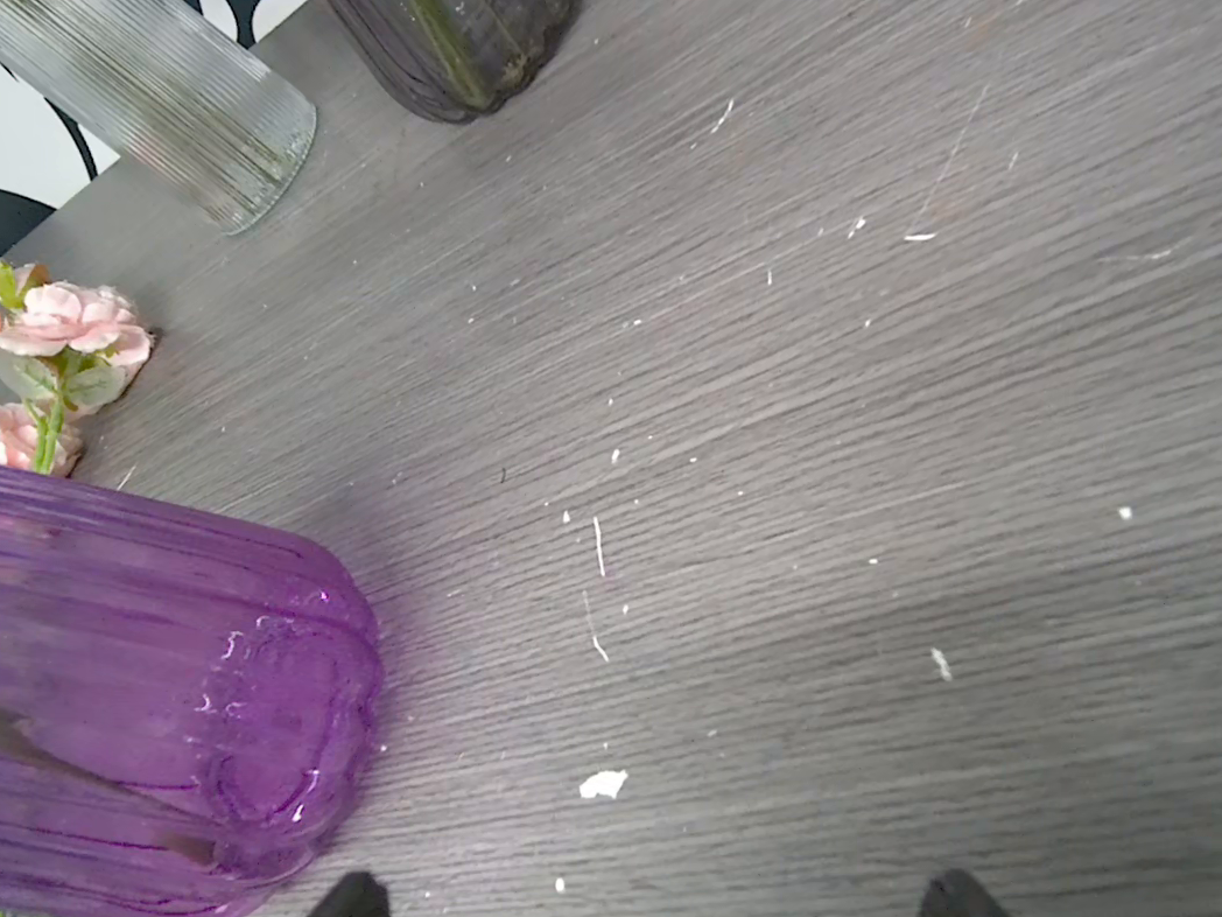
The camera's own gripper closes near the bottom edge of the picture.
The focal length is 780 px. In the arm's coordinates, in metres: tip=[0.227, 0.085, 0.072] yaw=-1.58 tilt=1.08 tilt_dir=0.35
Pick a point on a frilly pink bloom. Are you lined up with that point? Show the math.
Frilly pink bloom: at (74, 315)
Where the gripper would land if lowered vertically: (860, 909)
Gap right in the image: about -0.363 m
Gap up in the image: about 0.253 m
Image right, in the arm's axes = (cos(yaw), sin(yaw)) = (cos(-1.58), sin(-1.58)) = (-0.009, -1.000)
Image up, in the arm's axes = (-sin(yaw), cos(yaw)) = (1.000, -0.009)
Move = gap right * image right + gap up * image up = -0.363 * (-0.009, -1.000) + 0.253 * (1.000, -0.009) = (0.256, 0.361) m
Target = tip + move = (0.227, 0.085) + (0.256, 0.361) = (0.483, 0.446) m
Length of the move = sqrt(0.256^2 + 0.361^2) = 0.443 m
Lined up (within 0.02 m)? 0.443 >= 0.02, so no
